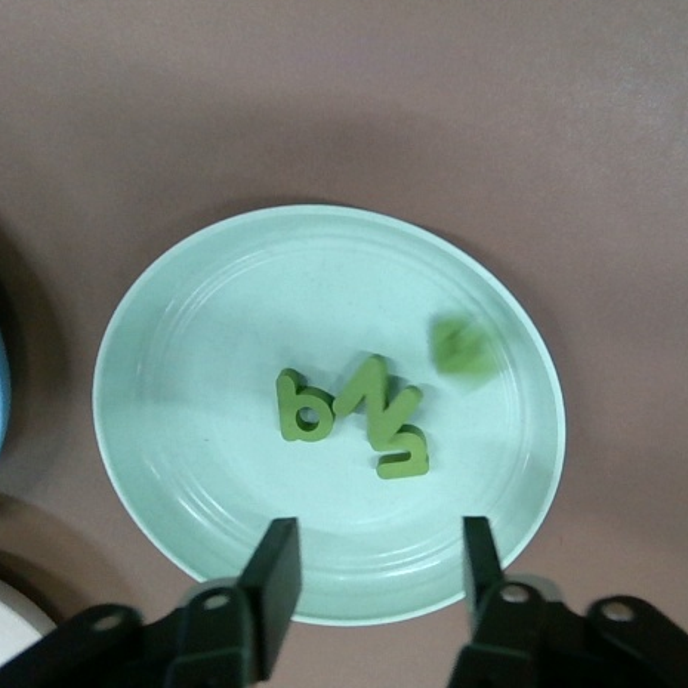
What's the fingertip-to-target distance if the target is the pale green plate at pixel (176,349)? I need it in millimetres. Reply in plain English.
Measured from the fingertips, the pale green plate is 133 mm away.
